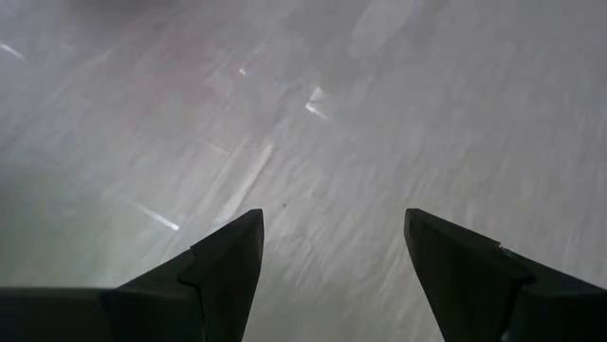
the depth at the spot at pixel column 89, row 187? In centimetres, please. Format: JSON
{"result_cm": 17.6}

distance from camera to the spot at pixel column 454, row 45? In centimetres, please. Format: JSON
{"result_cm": 25.4}

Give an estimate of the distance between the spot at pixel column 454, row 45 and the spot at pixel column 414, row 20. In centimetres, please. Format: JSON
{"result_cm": 3.9}

